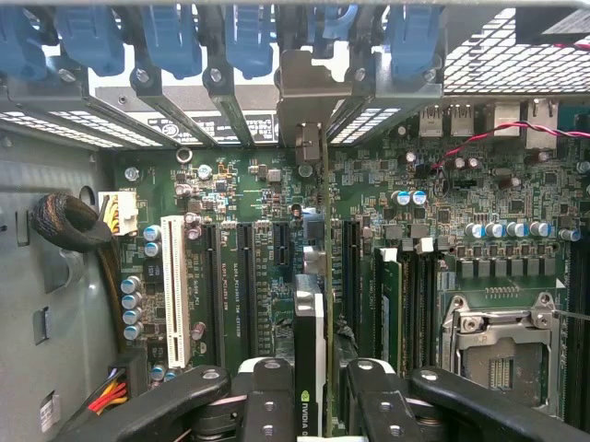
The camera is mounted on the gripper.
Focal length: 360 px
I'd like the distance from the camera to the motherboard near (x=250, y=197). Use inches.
Estimated at 8.4 inches.
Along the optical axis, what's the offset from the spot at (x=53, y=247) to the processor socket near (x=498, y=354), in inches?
The gap is 2.4 inches.
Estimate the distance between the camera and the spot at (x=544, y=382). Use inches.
Maybe 9.0 inches.
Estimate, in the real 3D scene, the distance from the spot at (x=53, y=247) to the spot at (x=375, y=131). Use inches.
It comes to 6.1 inches.
